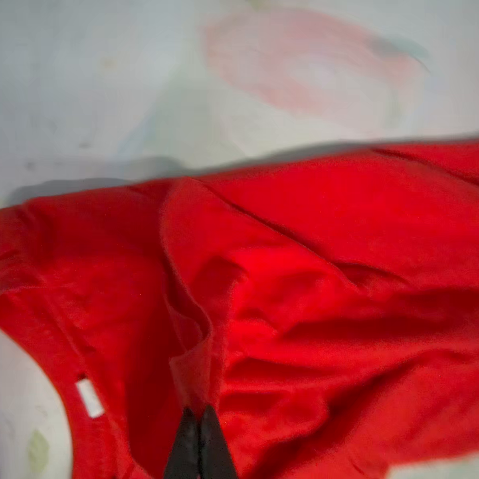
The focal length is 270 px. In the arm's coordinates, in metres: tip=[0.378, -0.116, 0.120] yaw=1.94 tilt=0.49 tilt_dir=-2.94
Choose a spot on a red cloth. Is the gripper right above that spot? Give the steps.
Red cloth: pixel (357, 296)
Spot straight below the gripper: (190, 323)
Offset right in the picture ≈ 0.126 m
Offset up in the picture ≈ 0.016 m
Picture right, in the arm's axes = (cos(yaw), sin(yaw)) = (cos(1.94), sin(1.94)) = (-0.361, 0.933)
Picture up, in the arm's axes = (-sin(yaw), cos(yaw)) = (-0.933, -0.361)
Move = offset right · picture right + offset up · picture up = 0.126 · (-0.361, 0.933) + 0.016 · (-0.933, -0.361) = (-0.060, 0.112) m
New position = tip + move = (0.378, -0.116) + (-0.060, 0.112) = (0.318, -0.004) m
Distance to move = √((-0.060)² + 0.112²) = 0.127 m
Lined up (within 0.02 m)? 0.127 ≥ 0.02, so no
